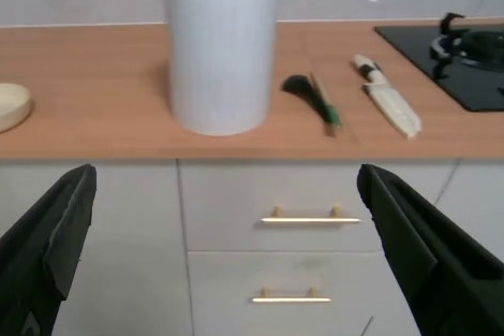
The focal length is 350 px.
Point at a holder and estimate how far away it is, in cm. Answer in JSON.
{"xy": [221, 59], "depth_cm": 41.0}
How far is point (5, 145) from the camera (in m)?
0.475
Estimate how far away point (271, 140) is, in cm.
47.1
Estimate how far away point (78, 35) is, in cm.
83.0
